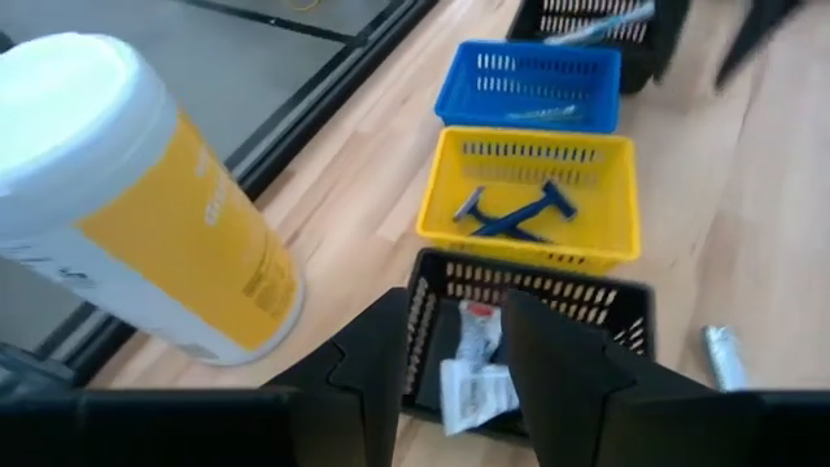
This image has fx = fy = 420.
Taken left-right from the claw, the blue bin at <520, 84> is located 9.6 cm to the right.
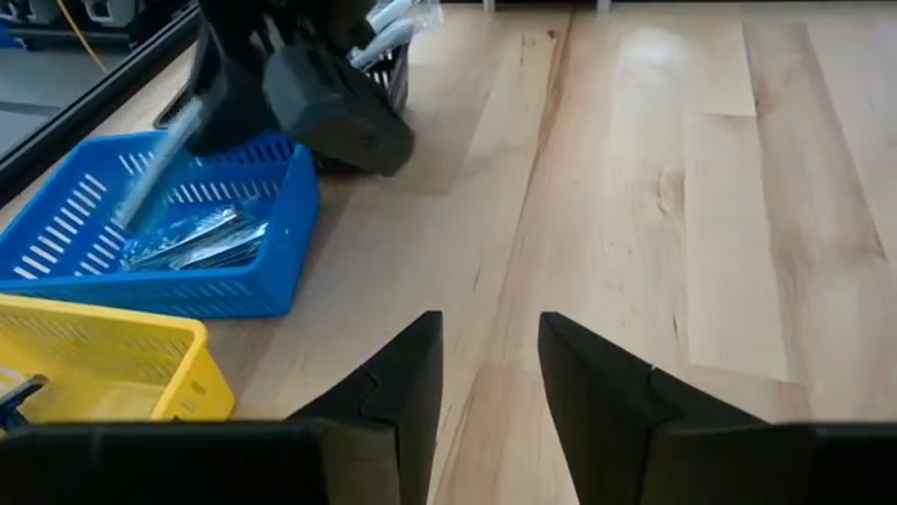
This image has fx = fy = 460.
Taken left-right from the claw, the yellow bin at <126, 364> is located 17.1 cm to the left.
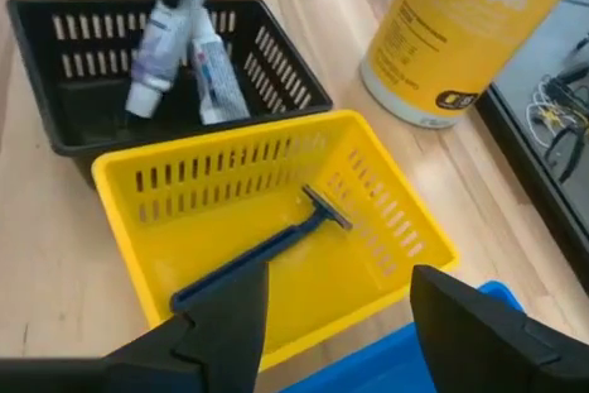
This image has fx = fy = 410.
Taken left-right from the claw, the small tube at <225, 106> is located 6.6 cm to the left.
